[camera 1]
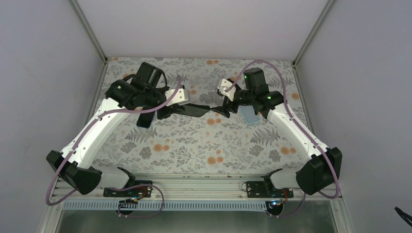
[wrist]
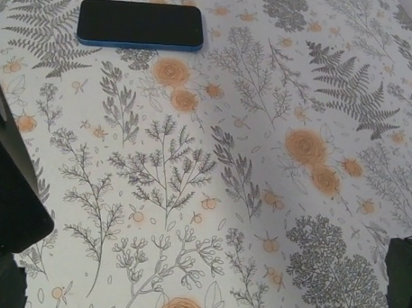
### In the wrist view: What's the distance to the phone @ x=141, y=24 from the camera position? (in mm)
Its depth is about 463 millimetres.

